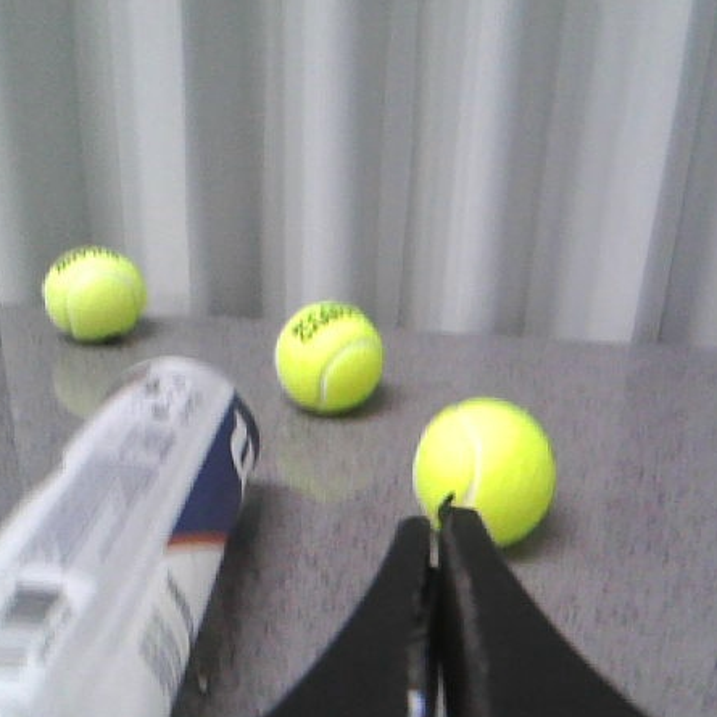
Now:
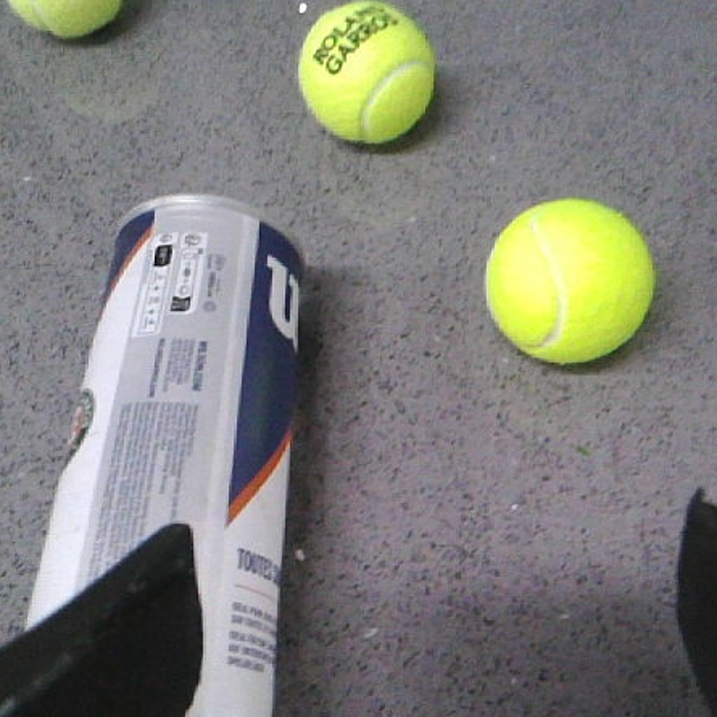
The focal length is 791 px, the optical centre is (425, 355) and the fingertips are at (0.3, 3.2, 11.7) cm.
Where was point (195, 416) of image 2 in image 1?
[155, 478]
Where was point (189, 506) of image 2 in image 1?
[134, 528]
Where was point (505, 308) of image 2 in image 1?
[428, 480]
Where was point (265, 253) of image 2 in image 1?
[234, 408]
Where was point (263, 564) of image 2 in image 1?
[184, 606]
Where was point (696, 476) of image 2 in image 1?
[601, 645]
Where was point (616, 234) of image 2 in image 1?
[527, 424]
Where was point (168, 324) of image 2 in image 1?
[146, 421]
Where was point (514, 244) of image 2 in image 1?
[440, 425]
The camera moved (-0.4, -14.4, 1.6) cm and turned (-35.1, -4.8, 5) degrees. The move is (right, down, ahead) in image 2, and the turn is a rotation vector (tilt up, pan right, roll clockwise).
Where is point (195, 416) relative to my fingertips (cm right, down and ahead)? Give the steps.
Match in image 1: (155, 478)
Lens distortion: small
Without the rotation = (155, 478) rotated by (35.1, 4.8, -5) degrees = (198, -8)
Parallax in y = -8 - 416 = -424 px
Pixels from centre = -8 - 355 = -363 px
Depth = (focal length * move down - pixels from centre * move ahead) / parallax = (791 * (-14.4) - (-363) * 1.6) / (-424) = (-11390.4 - (-580.8)) / (-424) = -10809.6 / (-424) = 25.5 cm
Right of the camera = (x - centre x) * depth / focal length = (195 - 425) * 25.5 / 791 = -7.4 cm
Down from the camera = (y - centre y) * depth / focal length = (416 - 355) * 25.5 / 791 = 2.0 cm
Offset = (right, down, depth) - fingertips = (-7.4, 2.0, 25.5) - (0.3, 3.2, 11.7) = (-7.7, -1.2, 13.8) cm
Would the fingertips close on that exact spot? no
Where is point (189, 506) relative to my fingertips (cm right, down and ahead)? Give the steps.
Match in image 1: (134, 528)
Lens distortion: small
Without the rotation = (134, 528) rotated by (35.1, 4.8, -5) degrees = (191, 49)
Parallax in y = 49 - 506 = -457 px
Pixels from centre = 49 - 355 = -306 px
Depth = (focal length * move down - pixels from centre * move ahead) / parallax = (791 * (-14.4) - (-306) * 1.6) / (-457) = (-11390.4 - (-489.6)) / (-457) = -10900.8 / (-457) = 23.9 cm
Right of the camera = (x - centre x) * depth / focal length = (189 - 425) * 23.9 / 791 = -7.1 cm
Down from the camera = (y - centre y) * depth / focal length = (506 - 355) * 23.9 / 791 = 4.6 cm
Offset = (right, down, depth) - fingertips = (-7.1, 4.6, 23.9) - (0.3, 3.2, 11.7) = (-7.4, 1.4, 12.2) cm
Would the fingertips close on that exact spot? no
